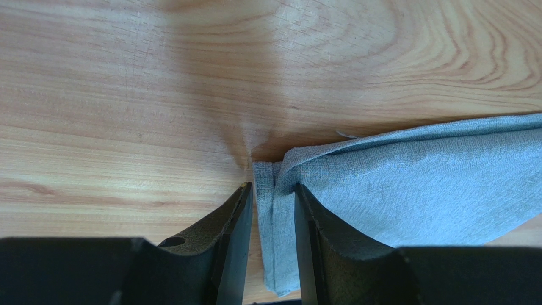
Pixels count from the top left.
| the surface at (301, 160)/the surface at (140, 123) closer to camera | the surface at (140, 123) |
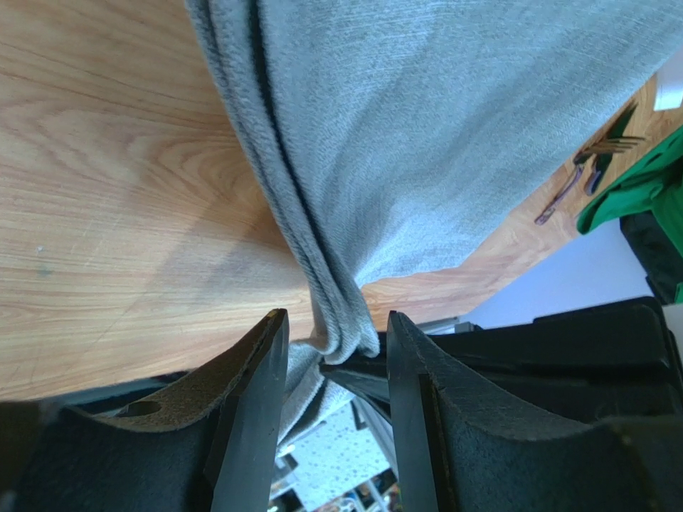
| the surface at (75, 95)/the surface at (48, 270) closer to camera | the surface at (75, 95) |
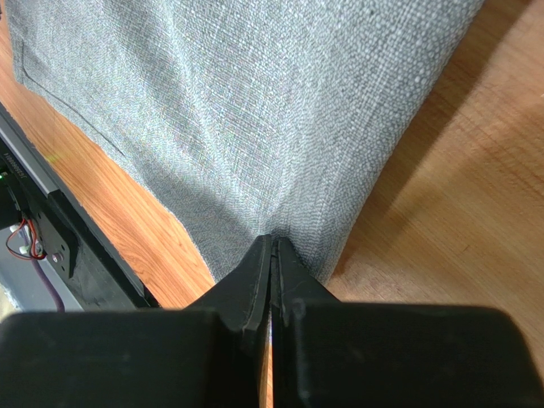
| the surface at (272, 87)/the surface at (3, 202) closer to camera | the surface at (272, 87) |
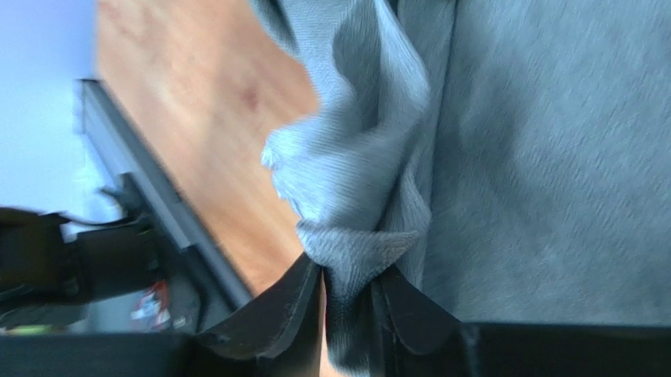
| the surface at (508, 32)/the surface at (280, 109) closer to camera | the surface at (508, 32) |
